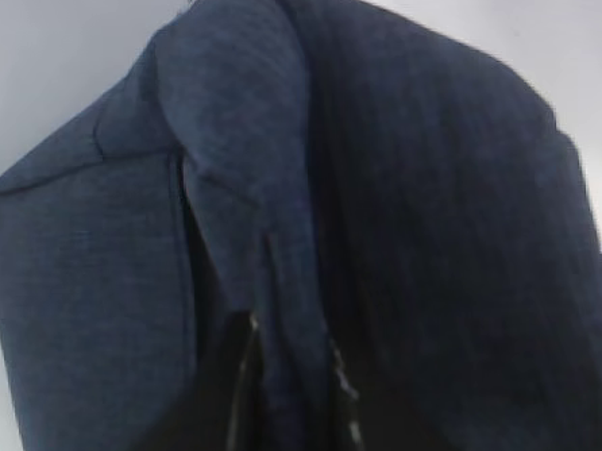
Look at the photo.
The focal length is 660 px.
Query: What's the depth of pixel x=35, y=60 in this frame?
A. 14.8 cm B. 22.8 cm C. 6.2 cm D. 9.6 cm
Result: B.
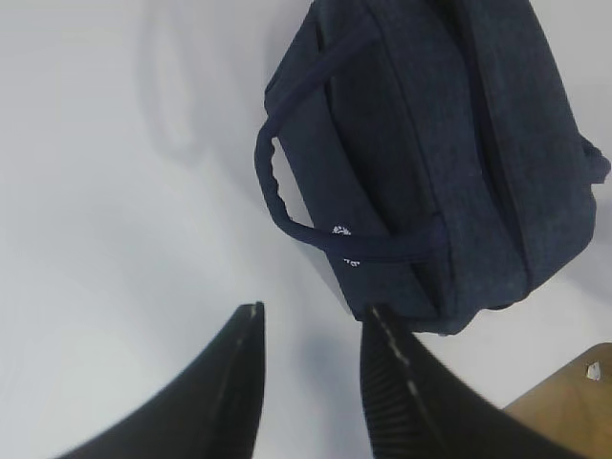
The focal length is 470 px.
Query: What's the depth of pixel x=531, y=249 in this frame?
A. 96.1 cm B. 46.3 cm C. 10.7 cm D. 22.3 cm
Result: D.
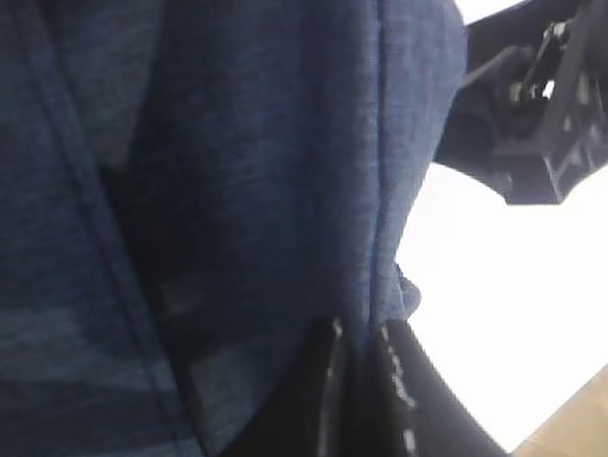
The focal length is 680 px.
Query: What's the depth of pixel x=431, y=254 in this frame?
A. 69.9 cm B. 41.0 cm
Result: B.
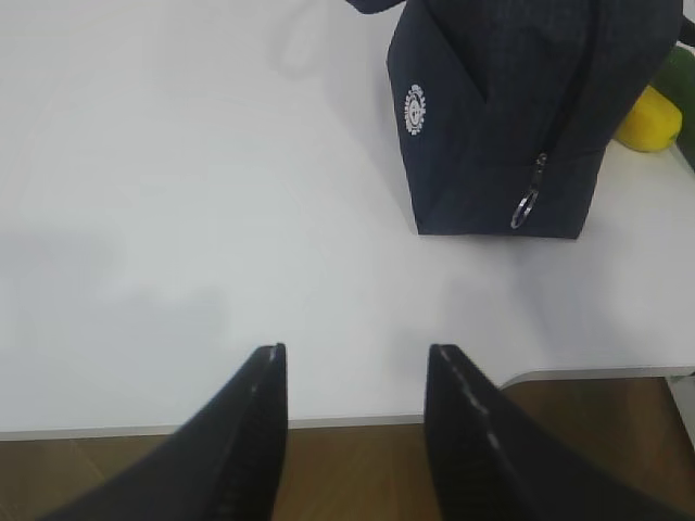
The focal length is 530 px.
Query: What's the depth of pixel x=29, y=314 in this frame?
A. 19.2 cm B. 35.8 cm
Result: B.
